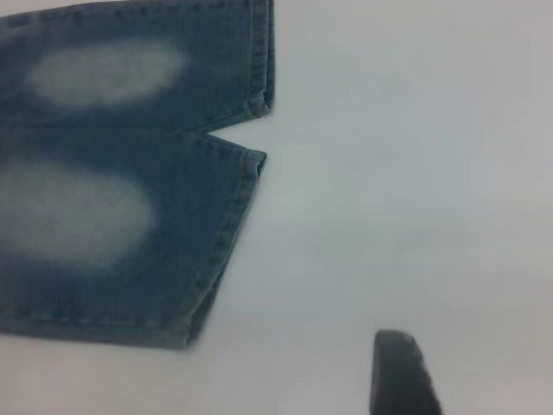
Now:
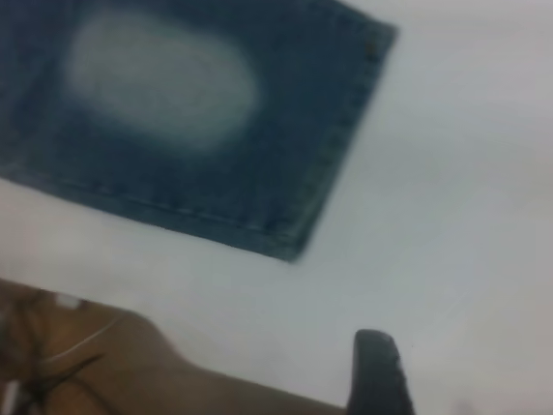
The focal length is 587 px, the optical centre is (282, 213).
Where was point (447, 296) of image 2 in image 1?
[328, 358]
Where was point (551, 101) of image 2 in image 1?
[390, 192]
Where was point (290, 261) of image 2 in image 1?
[186, 349]
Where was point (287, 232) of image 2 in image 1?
[183, 325]
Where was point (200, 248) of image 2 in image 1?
[101, 352]
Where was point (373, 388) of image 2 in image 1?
on the gripper
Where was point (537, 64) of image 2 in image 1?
[375, 167]
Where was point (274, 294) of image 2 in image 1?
[172, 383]
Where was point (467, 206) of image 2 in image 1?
[336, 280]
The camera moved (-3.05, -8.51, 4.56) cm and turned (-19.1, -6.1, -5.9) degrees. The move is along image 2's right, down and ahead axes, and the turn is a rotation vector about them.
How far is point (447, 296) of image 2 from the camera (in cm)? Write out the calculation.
In image 1: (328, 358)
Lens distortion: small
With the camera's turn undone = (328, 358) rotated by (19.1, 6.1, 5.9) degrees = (385, 167)
Parallax in y = 167 − 296 = -129 px
Pixels from centre = 167 − 213 = -46 px
Depth = (focal length × move down − pixels from centre × move ahead) ÷ parallax = (587 × (-8.51) − (-46) × 4.56) ÷ (-129) = (-4995.37 − (-209.76)) ÷ (-129) = -4785.61 ÷ (-129) = 37.1 cm
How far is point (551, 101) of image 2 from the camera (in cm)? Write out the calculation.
In image 1: (390, 192)
Lens distortion: small
With the camera's turn undone = (390, 192) rotated by (19.1, 6.1, 5.9) degrees = (479, -1)
Parallax in y = -1 − 101 = -102 px
Pixels from centre = -1 − 213 = -214 px
Depth = (focal length × move down − pixels from centre × move ahead) ÷ parallax = (587 × (-8.51) − (-214) × 4.56) ÷ (-102) = (-4995.37 − (-975.84)) ÷ (-102) = -4019.53 ÷ (-102) = 39.4 cm
